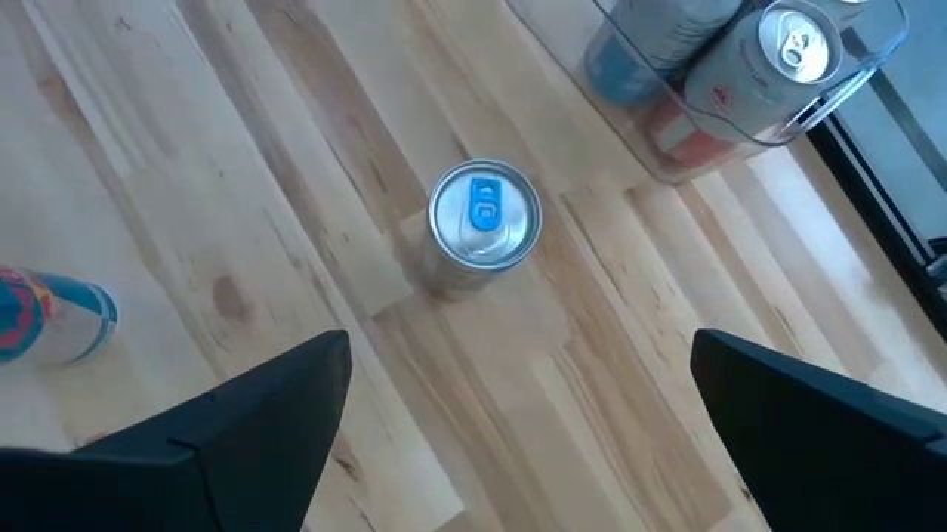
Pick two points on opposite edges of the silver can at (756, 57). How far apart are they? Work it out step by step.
Actual size ≈ 6.1 cm
Edge pixels: (731, 32), (804, 105)
Size in pixels = √((804 - 731)² + (105 - 32)²) = 103 px
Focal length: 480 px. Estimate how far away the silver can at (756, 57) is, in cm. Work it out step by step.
Distance = focal length × actual size / size in pixels = 480 × 6.1 / 103 = 28.4 cm
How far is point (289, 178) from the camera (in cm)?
33.9
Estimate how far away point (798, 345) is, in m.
0.382
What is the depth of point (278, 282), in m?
0.326
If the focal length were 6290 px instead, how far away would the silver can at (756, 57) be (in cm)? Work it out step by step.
Distance = focal length × actual size / size in pixels = 6290 × 6.1 / 103 = 372.5 cm
